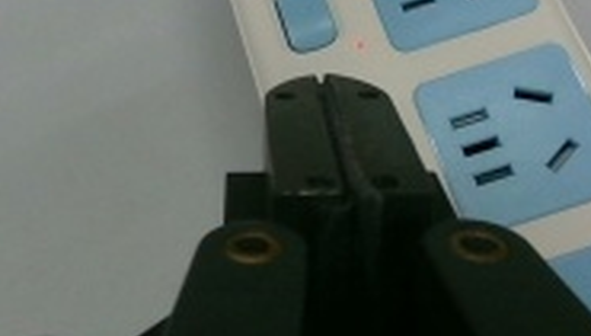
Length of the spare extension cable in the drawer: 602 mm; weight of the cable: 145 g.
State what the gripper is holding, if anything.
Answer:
The gripper's jaws are closed and don't appear to be holding anything.
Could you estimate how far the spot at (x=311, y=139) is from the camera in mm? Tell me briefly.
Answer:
About 91 millimeters from the camera.
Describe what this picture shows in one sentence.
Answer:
A dark gripper with its jaws closed is in front of a white power strip with light blue socket panels, on a plain grey surface.
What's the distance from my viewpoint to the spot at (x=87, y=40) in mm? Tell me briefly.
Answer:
Somewhere near 197 millimeters.
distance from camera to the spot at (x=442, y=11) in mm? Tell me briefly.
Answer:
Roughly 155 millimeters.
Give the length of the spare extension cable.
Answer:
The spare extension cable is 602 mm long.
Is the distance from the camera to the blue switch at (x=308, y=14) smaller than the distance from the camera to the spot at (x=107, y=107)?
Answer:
Yes
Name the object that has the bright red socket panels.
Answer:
The socket panels are light blue, on a power strip.
